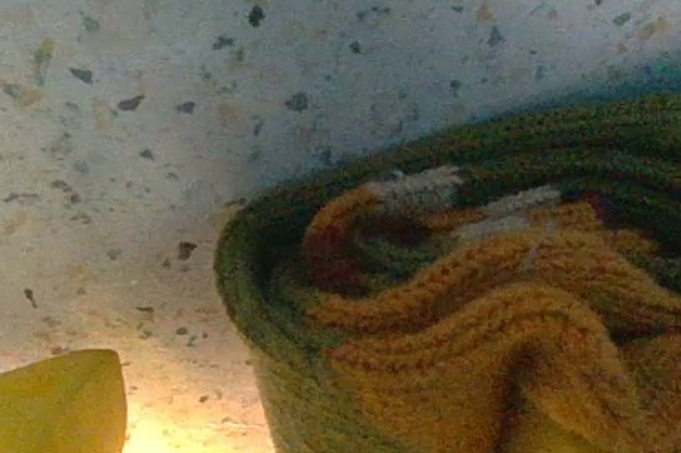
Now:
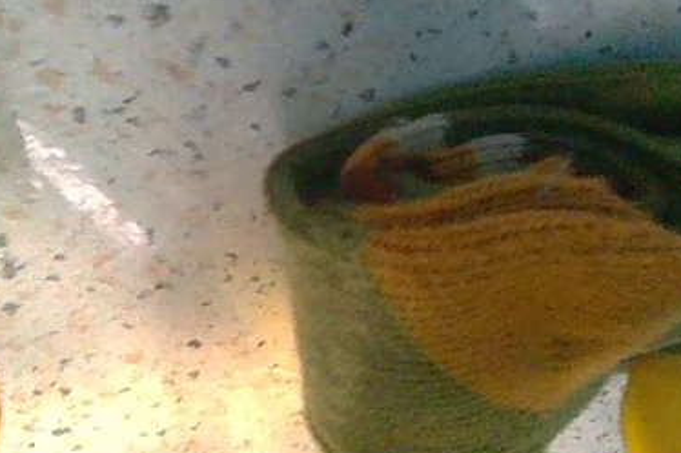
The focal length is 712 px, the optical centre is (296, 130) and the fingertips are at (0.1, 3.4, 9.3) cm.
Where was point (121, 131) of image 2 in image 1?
out of view
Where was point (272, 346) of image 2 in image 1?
[217, 400]
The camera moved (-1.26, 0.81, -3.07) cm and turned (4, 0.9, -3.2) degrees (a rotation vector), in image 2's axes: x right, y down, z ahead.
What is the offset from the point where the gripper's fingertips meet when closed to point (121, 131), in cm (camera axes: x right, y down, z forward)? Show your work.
Match in image 1: out of view, so can't triangulate
Estimated depth ≈ 10.8 cm
Right of the camera = (x − centre x) × depth ÷ focal length = (121 − 296) × 10.8 ÷ 712 = -2.7 cm
Down from the camera = (y − centre y) × depth ÷ focal length = (131 − 130) × 10.8 ÷ 712 = 0.0 cm
Offset = (right, down, depth) − fingertips = (-2.7, 0.0, 10.8) − (0.1, 3.4, 9.3) = (-2.8, -3.4, 1.5) cm
Between the fingers? no
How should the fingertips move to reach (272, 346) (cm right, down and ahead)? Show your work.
Match in image 1: (217, 400)
Lens distortion: small
Corrected for the turn = (217, 400) rotated by (-4, -0.9, 3.2) degrees = (186, 454)
Disparity in y = 454 − 346 = 108 px
Pixels from centre = 454 − 130 = 324 px
Depth = (focal length × move down − pixels from centre × move ahead) ÷ disparity = (712 × 0.81 − 324 × (-3.07)) ÷ 108 = (576.72 − (-994.68)) ÷ 108 = 1571.4 ÷ 108 = 14.6 cm
Right of the camera = (x − centre x) × depth ÷ focal length = (272 − 296) × 14.6 ÷ 712 = -0.5 cm
Down from the camera = (y − centre y) × depth ÷ focal length = (346 − 130) × 14.6 ÷ 712 = 4.4 cm
Offset = (right, down, depth) − fingertips = (-0.5, 4.4, 14.6) − (0.1, 3.4, 9.3) = (-0.6, 1.0, 5.3) cm
Between the fingers? no
